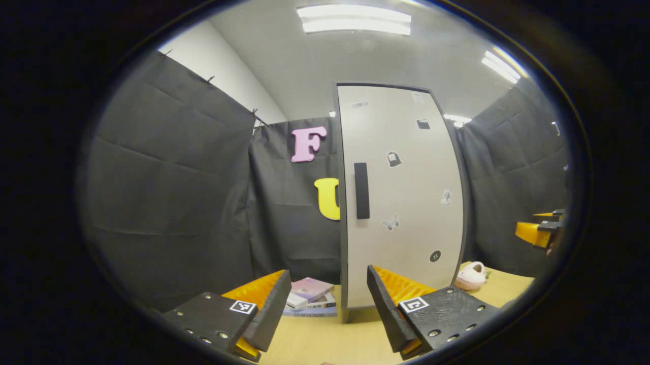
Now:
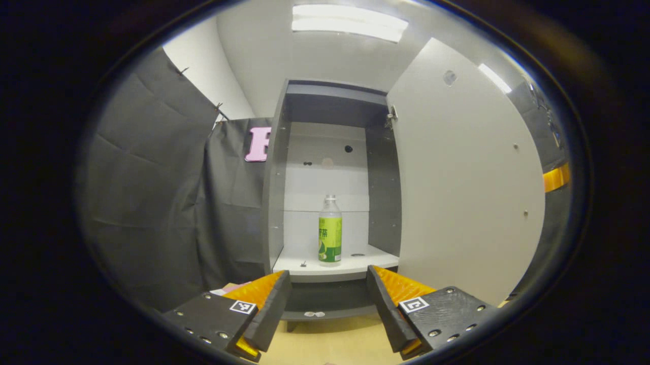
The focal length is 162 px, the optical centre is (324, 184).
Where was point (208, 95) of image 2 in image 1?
[241, 101]
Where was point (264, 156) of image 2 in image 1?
[310, 156]
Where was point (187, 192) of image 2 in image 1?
[237, 196]
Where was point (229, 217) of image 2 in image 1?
[282, 216]
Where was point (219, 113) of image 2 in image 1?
[256, 119]
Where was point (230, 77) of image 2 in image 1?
[256, 84]
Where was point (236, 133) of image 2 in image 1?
[278, 136]
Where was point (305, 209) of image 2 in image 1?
hidden
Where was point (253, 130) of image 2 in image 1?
[294, 132]
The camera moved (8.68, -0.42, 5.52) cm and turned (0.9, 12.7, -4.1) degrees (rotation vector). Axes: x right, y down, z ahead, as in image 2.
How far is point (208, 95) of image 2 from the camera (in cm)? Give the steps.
Match in image 1: (241, 101)
Lens distortion: too large to triangulate
Depth by eye ≈ 129.7 cm
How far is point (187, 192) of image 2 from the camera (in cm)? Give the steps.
Match in image 1: (237, 196)
Lens distortion: too large to triangulate
Depth by eye ≈ 77.2 cm
